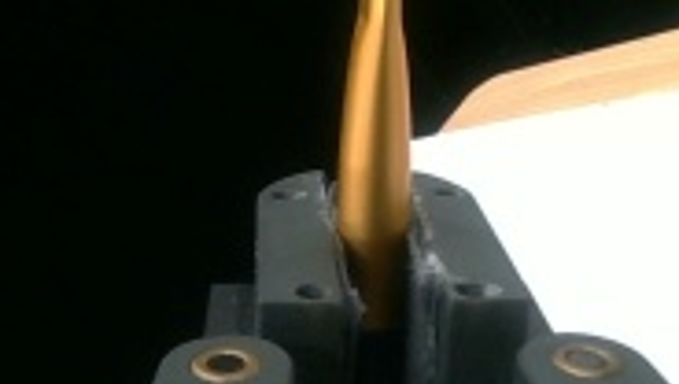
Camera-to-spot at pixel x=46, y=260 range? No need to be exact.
1.1 meters

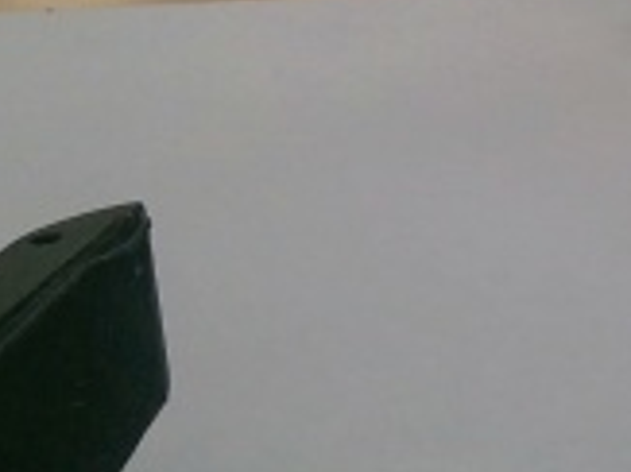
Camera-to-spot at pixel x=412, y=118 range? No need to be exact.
0.4 meters

